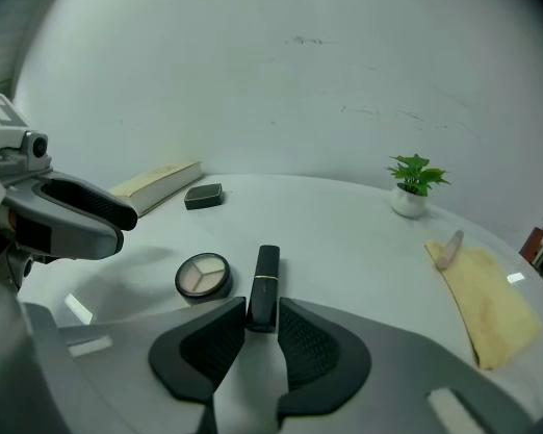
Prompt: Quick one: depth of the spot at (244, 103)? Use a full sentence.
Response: Looking through the camera, the spot at (244, 103) is about 32.0 centimeters away.

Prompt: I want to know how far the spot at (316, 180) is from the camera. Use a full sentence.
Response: The range from the camera to the spot at (316, 180) is 35.8 centimeters.

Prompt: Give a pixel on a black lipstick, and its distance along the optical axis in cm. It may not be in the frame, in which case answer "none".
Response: (265, 282), 12.3 centimeters

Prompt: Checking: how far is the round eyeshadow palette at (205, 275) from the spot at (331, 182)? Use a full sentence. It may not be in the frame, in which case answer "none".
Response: Measured point to point, the round eyeshadow palette at (205, 275) and the spot at (331, 182) are 32.4 centimeters apart.

